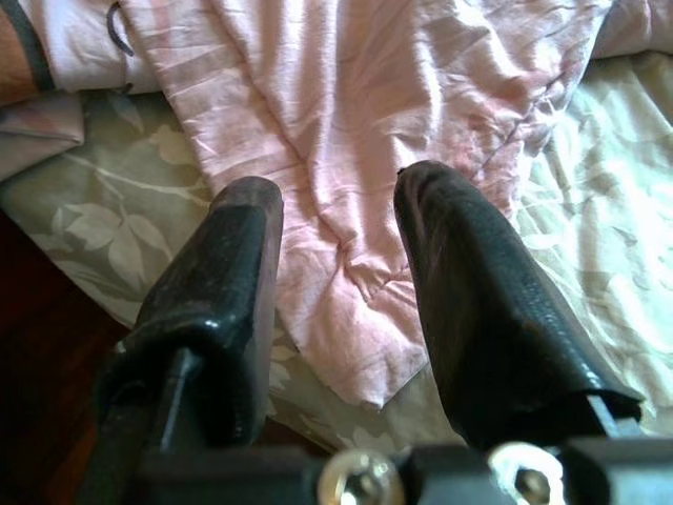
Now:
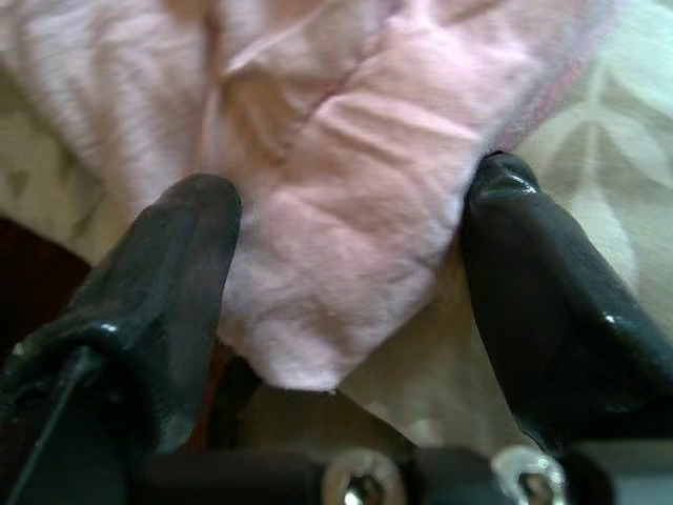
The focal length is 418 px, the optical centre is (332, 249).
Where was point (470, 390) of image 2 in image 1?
[413, 403]
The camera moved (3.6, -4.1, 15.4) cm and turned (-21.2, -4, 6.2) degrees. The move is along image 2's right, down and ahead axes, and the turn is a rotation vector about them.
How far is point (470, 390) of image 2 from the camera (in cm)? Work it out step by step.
In image 1: (413, 403)
Lens distortion: small
With the camera's turn undone = (413, 403) rotated by (21.2, 4, -6.2) degrees = (446, 233)
Shift in y = 233 − 390 = -157 px
Pixels from centre = 233 − 249 = -16 px
Depth = (focal length × move down − pixels from centre × move ahead) ÷ shift = (418 × (-4.1) − (-16) × 15.4) ÷ (-157) = (-1713.8 − (-246.4)) ÷ (-157) = -1467.4 ÷ (-157) = 9.3 cm
